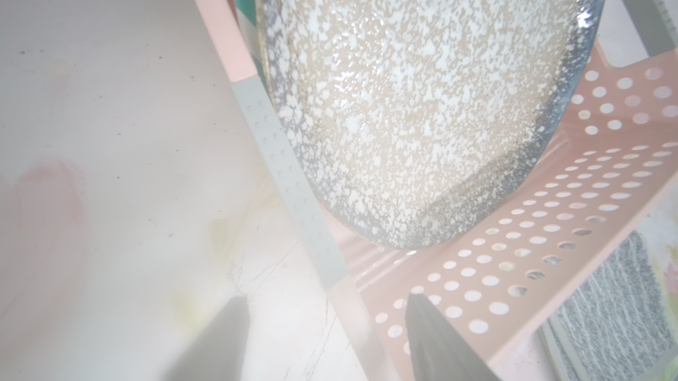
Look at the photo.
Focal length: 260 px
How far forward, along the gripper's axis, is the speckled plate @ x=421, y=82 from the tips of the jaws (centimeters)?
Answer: 9.8 cm
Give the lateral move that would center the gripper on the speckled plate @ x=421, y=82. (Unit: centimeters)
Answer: right 5.7 cm
